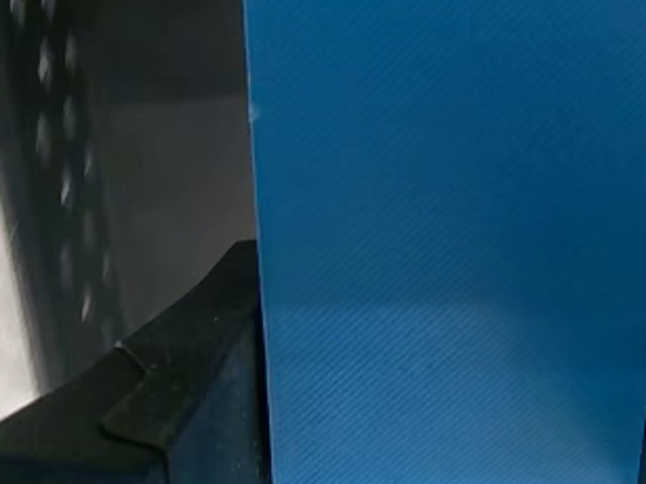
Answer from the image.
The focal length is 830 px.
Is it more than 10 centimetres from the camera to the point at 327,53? no
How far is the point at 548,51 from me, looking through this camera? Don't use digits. seven centimetres
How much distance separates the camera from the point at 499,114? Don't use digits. seven centimetres
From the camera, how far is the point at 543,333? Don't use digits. eight centimetres
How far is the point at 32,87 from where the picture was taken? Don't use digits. fourteen centimetres
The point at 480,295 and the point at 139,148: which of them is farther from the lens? the point at 139,148
